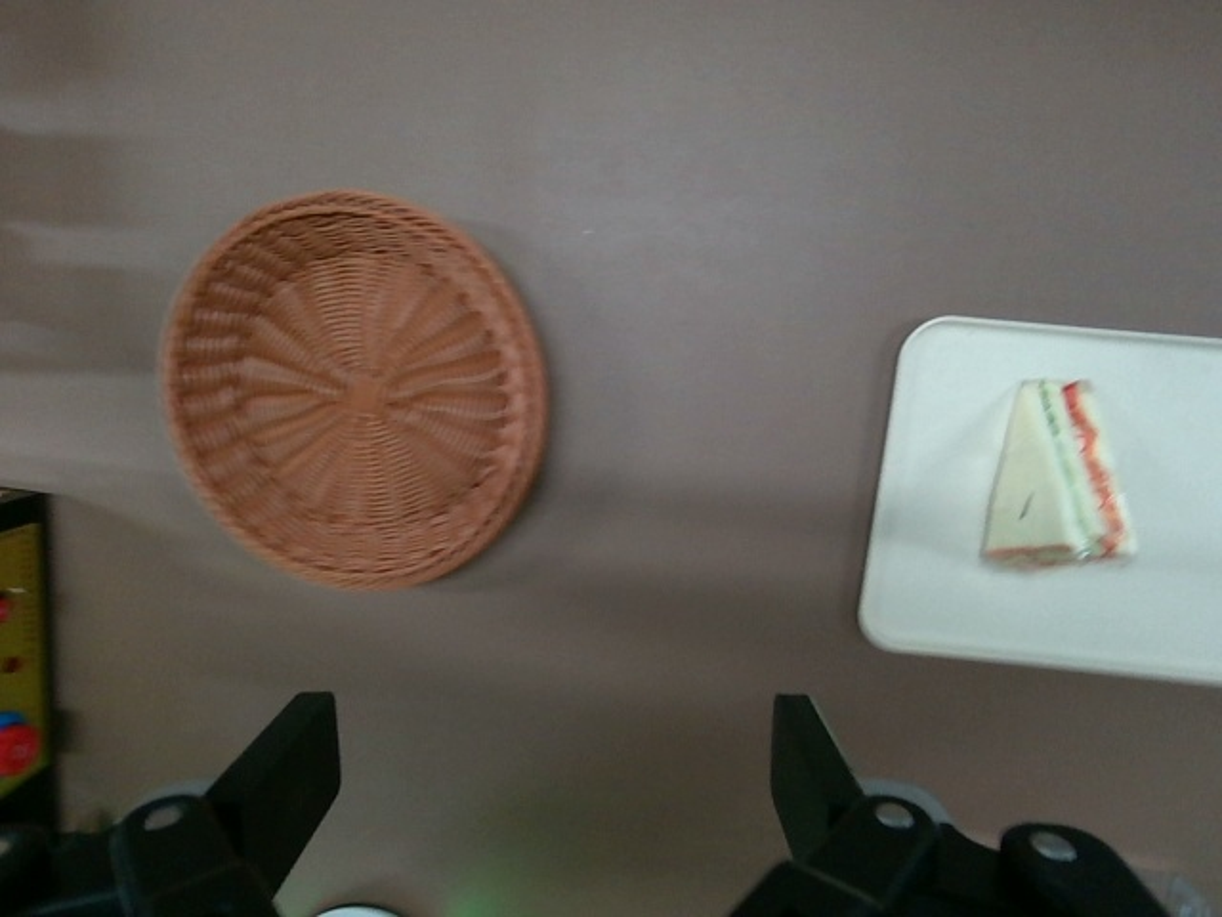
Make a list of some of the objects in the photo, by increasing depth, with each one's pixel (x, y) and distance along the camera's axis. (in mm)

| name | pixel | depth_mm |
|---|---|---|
| round wicker basket | [356, 392] | 584 |
| white rectangular tray | [927, 587] | 588 |

